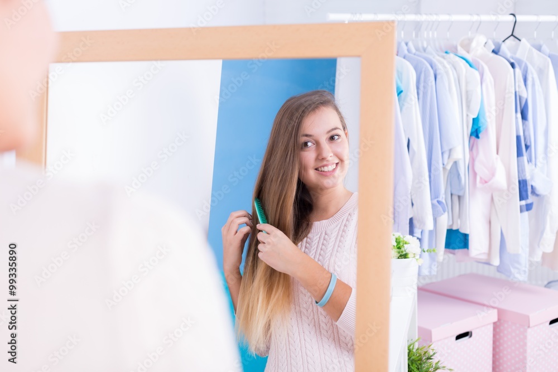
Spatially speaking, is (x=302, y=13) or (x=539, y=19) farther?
(x=302, y=13)

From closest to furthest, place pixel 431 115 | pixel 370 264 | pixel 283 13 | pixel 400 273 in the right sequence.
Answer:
pixel 370 264 → pixel 400 273 → pixel 431 115 → pixel 283 13

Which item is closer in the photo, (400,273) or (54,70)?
(54,70)

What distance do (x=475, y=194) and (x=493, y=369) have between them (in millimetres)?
692

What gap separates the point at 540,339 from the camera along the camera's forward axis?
5.67 feet

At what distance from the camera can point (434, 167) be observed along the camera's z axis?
5.10 feet

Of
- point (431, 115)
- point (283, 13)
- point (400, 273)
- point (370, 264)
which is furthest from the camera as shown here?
point (283, 13)

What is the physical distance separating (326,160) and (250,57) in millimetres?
178

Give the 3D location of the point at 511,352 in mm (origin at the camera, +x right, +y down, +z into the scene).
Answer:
(852, 610, 1727)

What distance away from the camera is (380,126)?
2.02ft

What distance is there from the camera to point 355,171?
628mm

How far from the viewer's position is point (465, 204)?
1611 millimetres

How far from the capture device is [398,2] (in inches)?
88.6

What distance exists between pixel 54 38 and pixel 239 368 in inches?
21.7

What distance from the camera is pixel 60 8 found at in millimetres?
911

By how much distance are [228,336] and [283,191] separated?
0.72ft

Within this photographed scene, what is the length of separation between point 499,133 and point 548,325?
2.44 feet

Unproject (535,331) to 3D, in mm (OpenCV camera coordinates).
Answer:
(927, 524, 1703)

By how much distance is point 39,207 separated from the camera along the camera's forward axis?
0.71 m

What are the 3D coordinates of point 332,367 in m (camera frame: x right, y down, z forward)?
(0.07, 0.25, 0.64)

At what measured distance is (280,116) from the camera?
0.65 meters

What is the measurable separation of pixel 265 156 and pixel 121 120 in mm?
224
